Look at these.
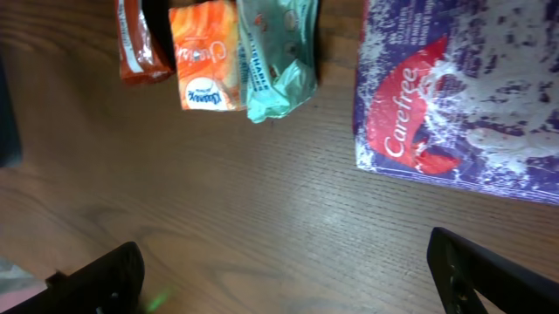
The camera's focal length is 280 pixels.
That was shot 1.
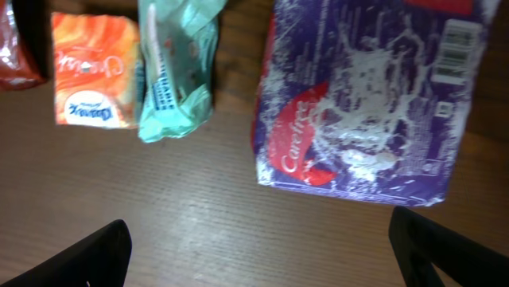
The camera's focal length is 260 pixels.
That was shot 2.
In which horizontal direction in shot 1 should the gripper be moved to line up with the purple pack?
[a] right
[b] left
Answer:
a
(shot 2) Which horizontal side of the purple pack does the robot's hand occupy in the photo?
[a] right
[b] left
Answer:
b
